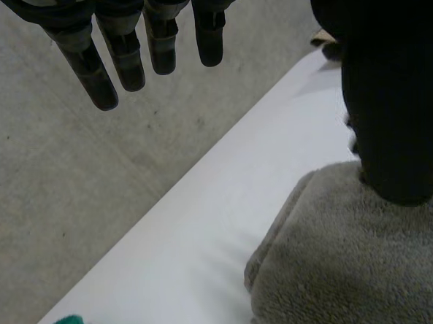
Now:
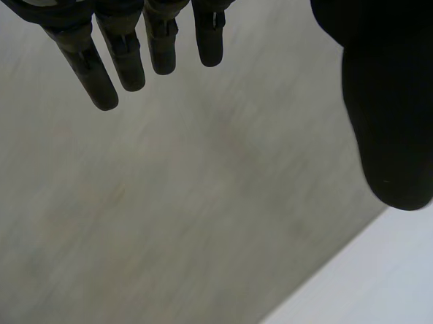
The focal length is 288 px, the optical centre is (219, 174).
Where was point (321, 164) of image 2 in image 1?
[165, 89]
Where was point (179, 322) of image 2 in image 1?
[27, 257]
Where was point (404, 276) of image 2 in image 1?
[219, 185]
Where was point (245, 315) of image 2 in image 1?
[99, 239]
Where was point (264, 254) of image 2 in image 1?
[112, 181]
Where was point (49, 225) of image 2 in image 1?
out of view
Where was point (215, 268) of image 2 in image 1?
[60, 201]
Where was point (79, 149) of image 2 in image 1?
out of view
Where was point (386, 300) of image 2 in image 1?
[201, 206]
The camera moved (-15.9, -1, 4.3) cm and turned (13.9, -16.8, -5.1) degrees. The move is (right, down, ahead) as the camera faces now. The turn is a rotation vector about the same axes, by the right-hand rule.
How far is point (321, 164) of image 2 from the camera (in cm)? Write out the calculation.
In image 1: (165, 89)
Lens distortion: small
Without the rotation = (165, 89) rotated by (-13.9, 16.8, 5.1) degrees = (255, 161)
Parallax in x = 255 - 321 = -66 px
Pixels from centre = 255 - 219 = 36 px
Depth = (focal length * move right - pixels from centre * move ahead) / parallax = (288 * (-15.9) - 36 * 4.3) / (-66) = (-4579.2 - 154.8) / (-66) = -4734 / (-66) = 71.7 cm
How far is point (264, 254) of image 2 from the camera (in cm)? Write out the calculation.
In image 1: (112, 181)
Lens distortion: small
Without the rotation = (112, 181) rotated by (-13.9, 16.8, 5.1) degrees = (196, 245)
Parallax in x = 196 - 264 = -68 px
Pixels from centre = 196 - 219 = -23 px
Depth = (focal length * move right - pixels from centre * move ahead) / parallax = (288 * (-15.9) - (-23) * 4.3) / (-68) = (-4579.2 - (-98.9)) / (-68) = -4480.3 / (-68) = 65.9 cm
